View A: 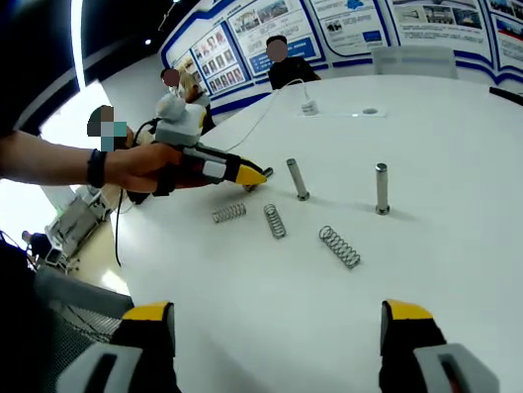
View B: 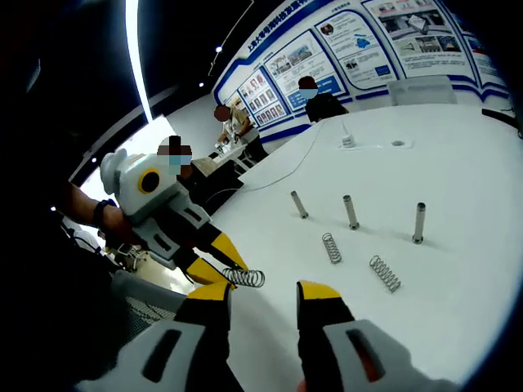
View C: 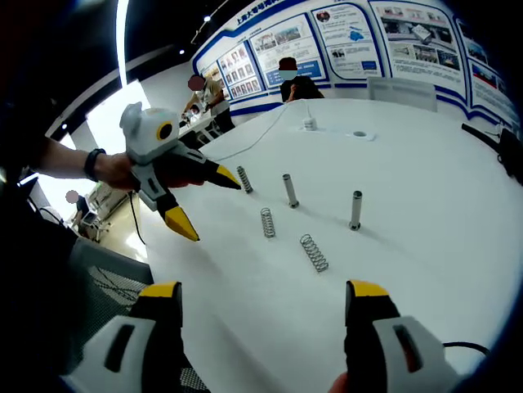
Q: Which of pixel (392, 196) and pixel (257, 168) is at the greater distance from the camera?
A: Pixel (257, 168)
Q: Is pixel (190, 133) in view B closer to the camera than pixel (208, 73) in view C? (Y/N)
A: N
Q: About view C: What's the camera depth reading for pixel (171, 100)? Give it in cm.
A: Approximately 341.6 centimeters
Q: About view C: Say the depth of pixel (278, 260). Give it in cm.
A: Approximately 21.1 centimeters
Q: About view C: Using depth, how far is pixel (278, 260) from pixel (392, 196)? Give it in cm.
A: Approximately 20.5 centimeters
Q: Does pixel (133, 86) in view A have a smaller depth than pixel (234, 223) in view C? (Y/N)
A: N
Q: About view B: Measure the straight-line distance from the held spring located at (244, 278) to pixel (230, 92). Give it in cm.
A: Approximately 437.0 centimeters
